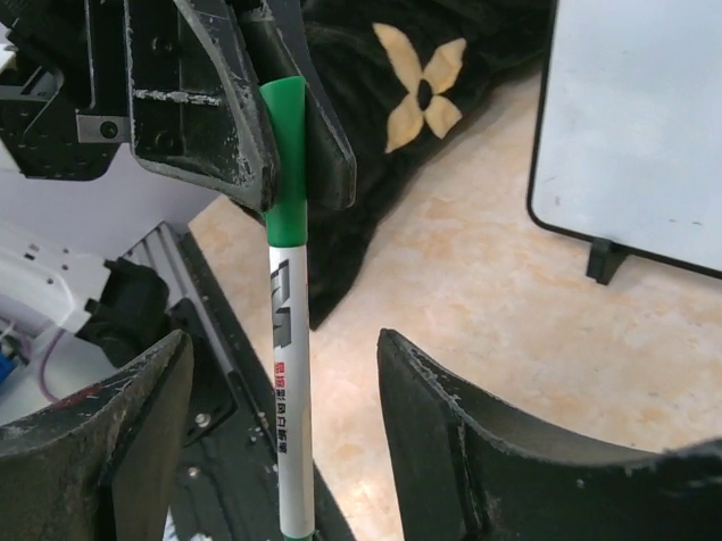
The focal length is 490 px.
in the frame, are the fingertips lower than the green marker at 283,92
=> yes
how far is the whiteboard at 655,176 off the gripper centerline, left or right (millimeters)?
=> right 240 mm
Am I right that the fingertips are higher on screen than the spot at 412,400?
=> yes
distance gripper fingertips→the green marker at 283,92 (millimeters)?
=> 70 mm
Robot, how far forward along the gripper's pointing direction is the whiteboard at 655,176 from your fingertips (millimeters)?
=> 175 mm
